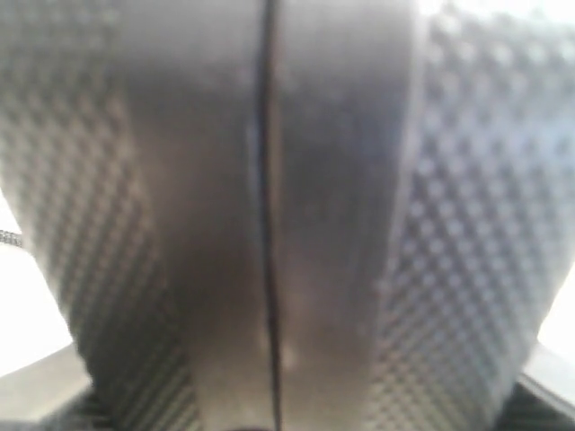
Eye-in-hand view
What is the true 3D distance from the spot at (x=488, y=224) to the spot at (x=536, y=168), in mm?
8 millimeters.
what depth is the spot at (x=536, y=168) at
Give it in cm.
4.7 centimeters.
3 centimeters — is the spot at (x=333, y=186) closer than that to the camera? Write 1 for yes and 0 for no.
0
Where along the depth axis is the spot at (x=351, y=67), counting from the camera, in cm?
4.3 centimeters.
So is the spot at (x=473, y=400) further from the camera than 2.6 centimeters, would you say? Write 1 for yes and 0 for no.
1
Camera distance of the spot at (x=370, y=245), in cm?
5.1 centimeters.
